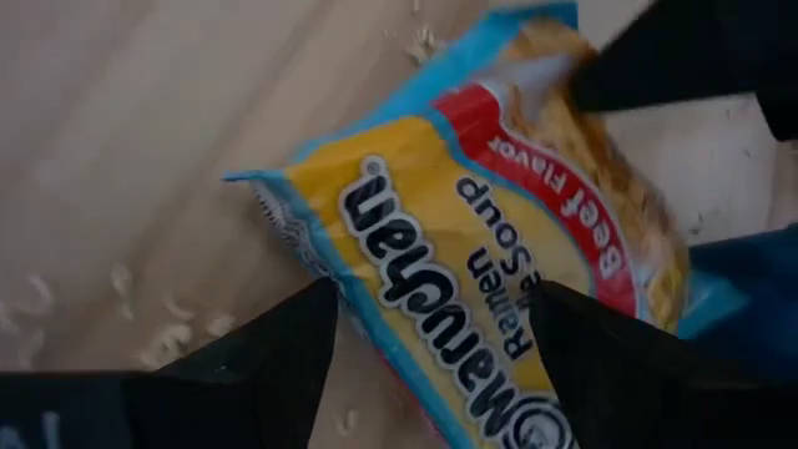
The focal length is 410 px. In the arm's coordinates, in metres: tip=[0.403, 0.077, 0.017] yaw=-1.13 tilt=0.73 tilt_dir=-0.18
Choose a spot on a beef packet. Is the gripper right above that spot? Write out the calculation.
Beef packet: at (499, 238)
Spot straight below the gripper: (439, 299)
Error right in the image ≈ 0.005 m
Error up in the image ≈ 0.014 m
Image right, in the arm's axes = (cos(yaw), sin(yaw)) = (cos(-1.13), sin(-1.13)) = (0.427, -0.904)
Image up, in the arm's axes = (-sin(yaw), cos(yaw)) = (0.904, 0.427)
Move = error right * image right + error up * image up = 0.005 * (0.427, -0.904) + 0.014 * (0.904, 0.427) = (0.015, 0.001) m
Target = tip + move = (0.403, 0.077) + (0.015, 0.001) = (0.418, 0.078) m
Length of the move = sqrt(0.015^2 + 0.001^2) = 0.015 m
Lined up (within 0.02 m)? 0.015 < 0.02, so yes
